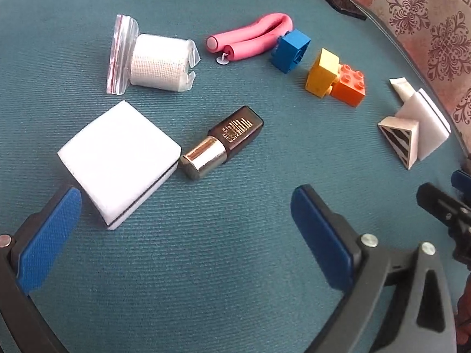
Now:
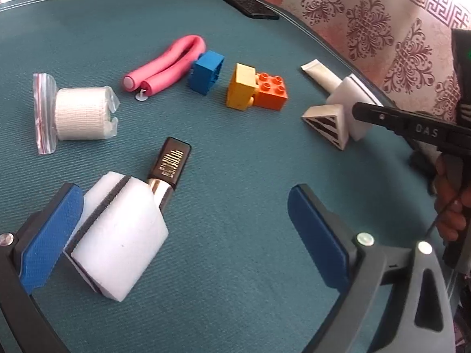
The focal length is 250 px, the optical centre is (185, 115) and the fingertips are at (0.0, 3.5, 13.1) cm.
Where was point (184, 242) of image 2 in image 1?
[233, 213]
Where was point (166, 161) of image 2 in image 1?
[232, 125]
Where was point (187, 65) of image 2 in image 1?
[272, 39]
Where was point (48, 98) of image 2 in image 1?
[127, 40]
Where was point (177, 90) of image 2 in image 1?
[259, 62]
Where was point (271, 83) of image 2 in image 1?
[352, 77]
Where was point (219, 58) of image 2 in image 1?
[305, 39]
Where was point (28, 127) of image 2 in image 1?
[100, 66]
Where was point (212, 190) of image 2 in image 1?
[274, 168]
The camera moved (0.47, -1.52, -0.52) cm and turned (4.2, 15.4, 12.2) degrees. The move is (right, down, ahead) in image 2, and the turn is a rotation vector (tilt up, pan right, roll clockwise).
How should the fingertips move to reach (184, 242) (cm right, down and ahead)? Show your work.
In image 1: (233, 213)
Lens distortion: too large to triangulate
Estimated depth ≈ 14.2 cm
Right of the camera ≈ -0.1 cm
Down from the camera ≈ 8.0 cm
From the fingertips = (right, down, depth) − fingertips = (-0.1, 8.0, 14.2) − (0.0, 3.5, 13.1) = (-0.1, 4.5, 1.1) cm
Is that point where the fingertips would close? no
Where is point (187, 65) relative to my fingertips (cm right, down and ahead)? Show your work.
In image 1: (272, 39)
Lens distortion: too large to triangulate
Estimated depth ≈ 25.2 cm
Right of the camera = (x − centre x) × depth ÷ focal length = (187 − 185) × 25.2 ÷ 250 = 0.2 cm
Down from the camera = (y − centre y) × depth ÷ focal length = (65 − 115) × 25.2 ÷ 250 = -5.0 cm
From the fingertips = (right, down, depth) − fingertips = (0.2, -5.0, 25.2) − (0.0, 3.5, 13.1) = (0.2, -8.5, 12.1) cm
Is that point where the fingertips would close? no
